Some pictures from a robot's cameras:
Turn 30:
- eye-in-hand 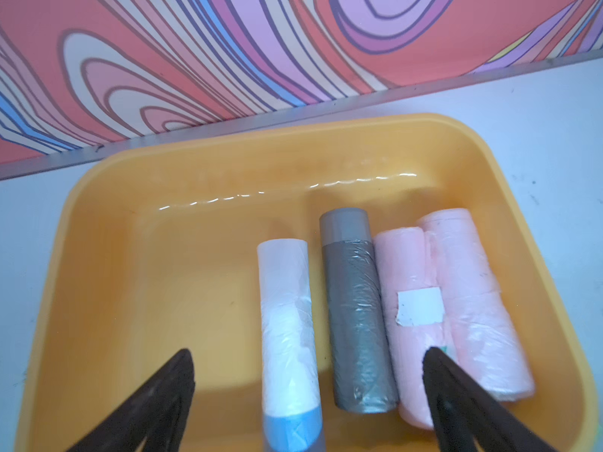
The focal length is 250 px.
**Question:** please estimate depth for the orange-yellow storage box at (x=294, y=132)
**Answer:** 8.6 in

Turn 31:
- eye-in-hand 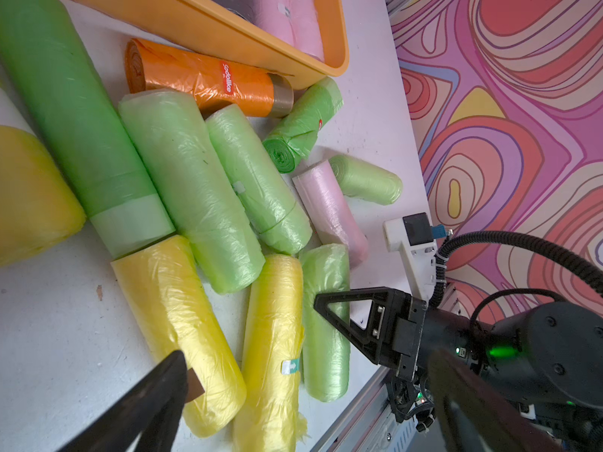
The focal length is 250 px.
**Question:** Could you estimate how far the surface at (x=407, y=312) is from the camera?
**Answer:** 9.1 in

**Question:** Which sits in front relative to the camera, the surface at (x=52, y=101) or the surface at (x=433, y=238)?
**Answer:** the surface at (x=52, y=101)

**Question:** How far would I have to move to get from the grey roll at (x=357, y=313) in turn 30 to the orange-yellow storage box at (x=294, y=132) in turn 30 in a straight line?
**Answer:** 5.9 in

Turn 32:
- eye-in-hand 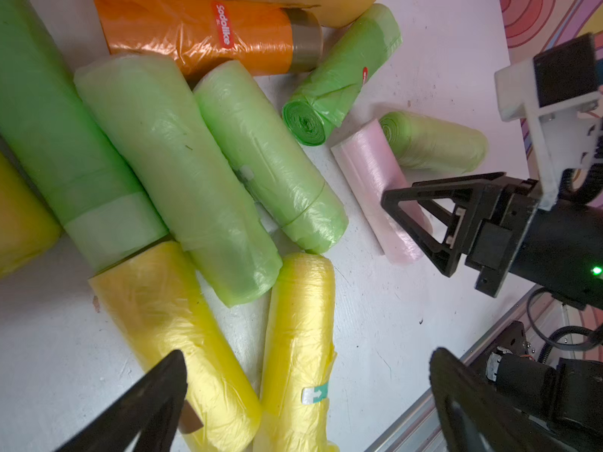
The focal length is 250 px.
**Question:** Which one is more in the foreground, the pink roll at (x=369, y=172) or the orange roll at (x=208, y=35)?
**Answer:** the orange roll

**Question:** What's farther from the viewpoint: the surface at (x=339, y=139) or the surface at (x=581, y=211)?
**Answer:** the surface at (x=339, y=139)

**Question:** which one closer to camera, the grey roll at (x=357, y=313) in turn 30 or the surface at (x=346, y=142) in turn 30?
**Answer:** the grey roll at (x=357, y=313) in turn 30

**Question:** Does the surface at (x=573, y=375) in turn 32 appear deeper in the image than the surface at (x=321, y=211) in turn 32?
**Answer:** yes

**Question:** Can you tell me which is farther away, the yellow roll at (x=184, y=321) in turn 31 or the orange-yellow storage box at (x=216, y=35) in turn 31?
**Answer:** the orange-yellow storage box

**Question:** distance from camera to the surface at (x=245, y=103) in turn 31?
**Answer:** 9.3 in

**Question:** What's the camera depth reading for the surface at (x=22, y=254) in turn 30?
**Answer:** 10.2 in

